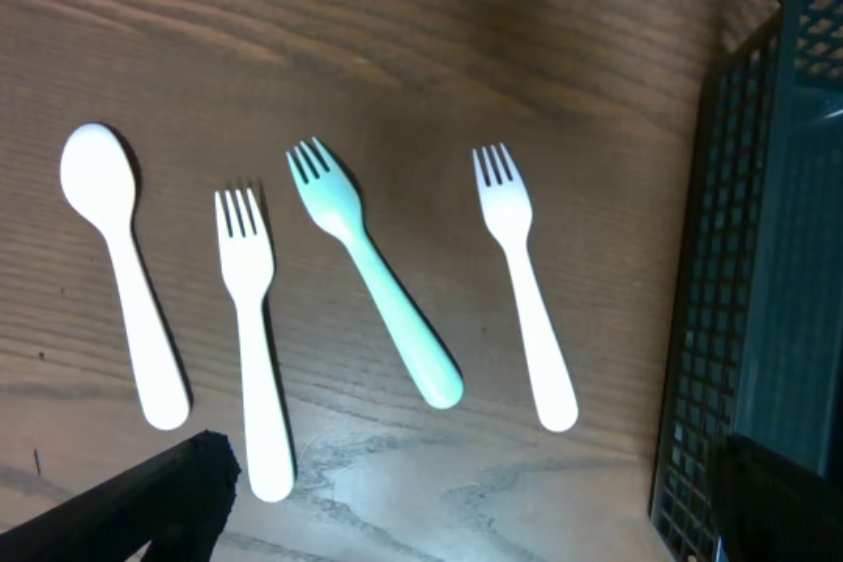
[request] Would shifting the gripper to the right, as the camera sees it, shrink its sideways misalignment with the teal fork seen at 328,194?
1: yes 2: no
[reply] 2
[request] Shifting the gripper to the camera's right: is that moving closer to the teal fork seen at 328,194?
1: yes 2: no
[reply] 2
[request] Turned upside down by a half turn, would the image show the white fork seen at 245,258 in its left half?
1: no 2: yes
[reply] 1
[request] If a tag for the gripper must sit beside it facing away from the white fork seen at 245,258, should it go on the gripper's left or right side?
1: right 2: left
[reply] 1
